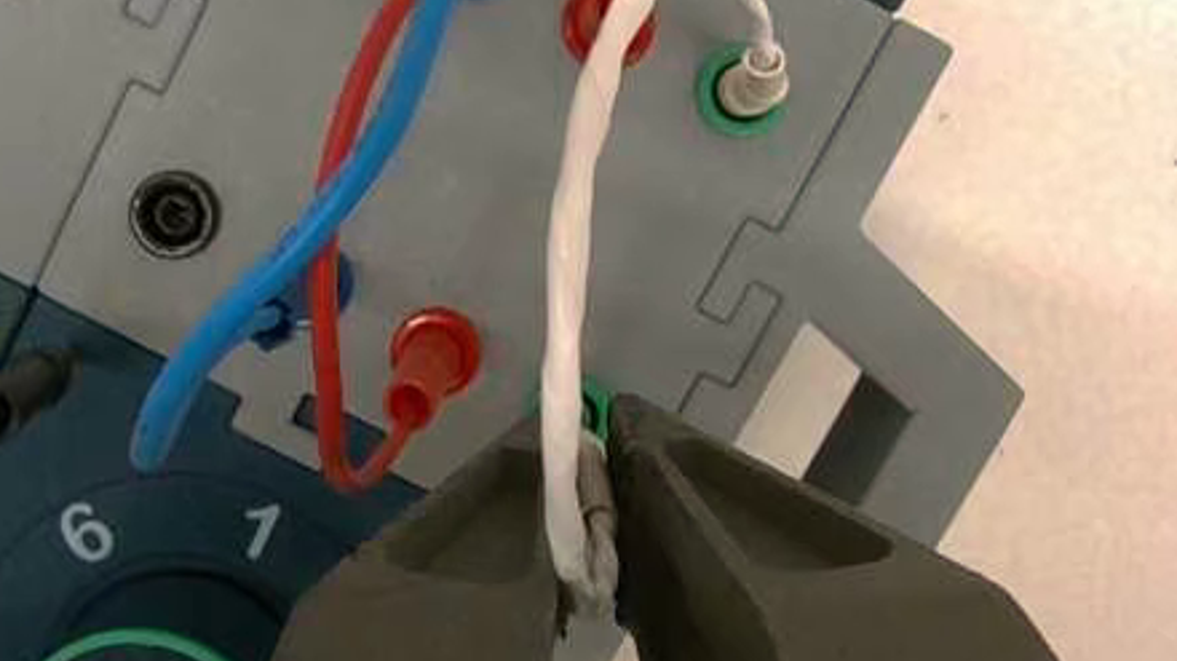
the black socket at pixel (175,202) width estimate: 1.4 cm
